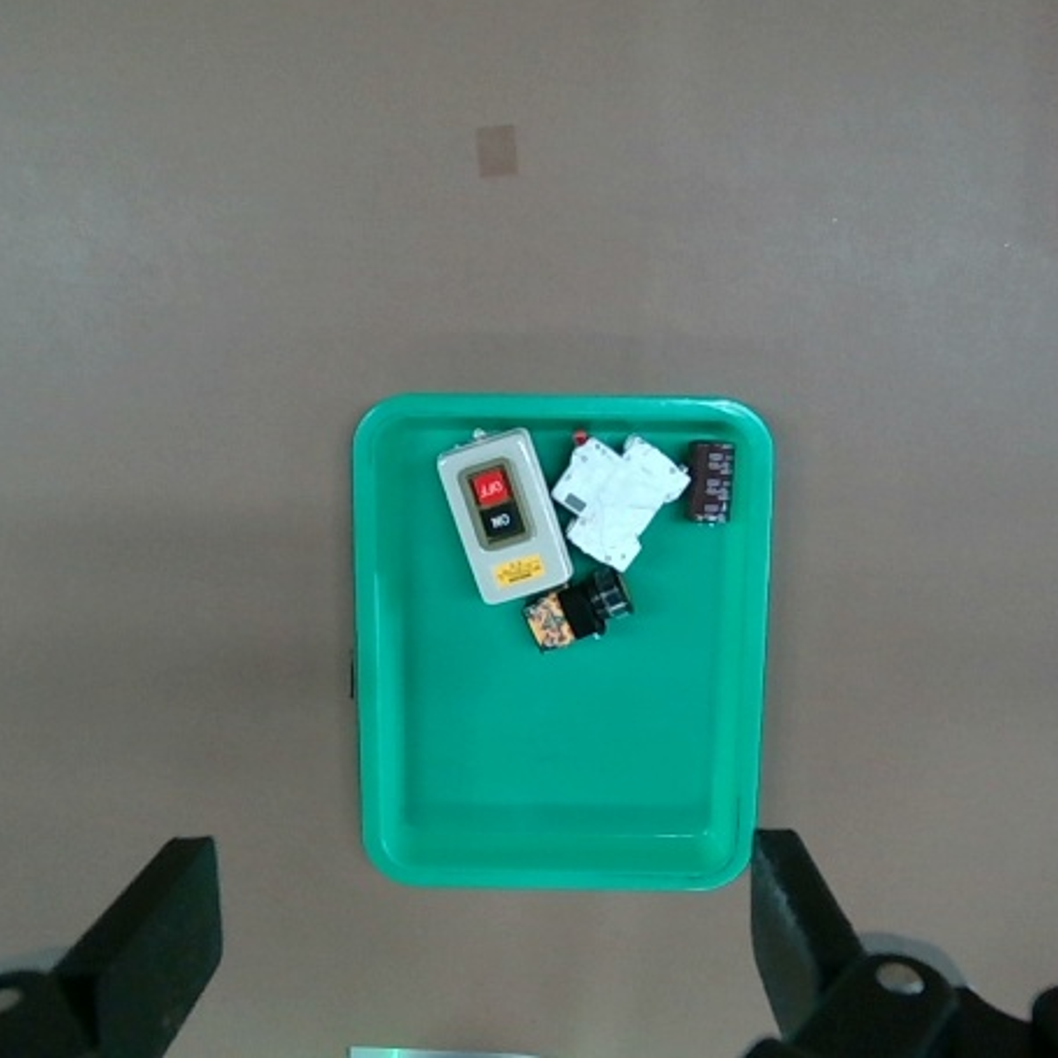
Width-wise, the green tray comes in at 26 cm.
Along the camera's viewing axis, the green tray is 62 cm out.
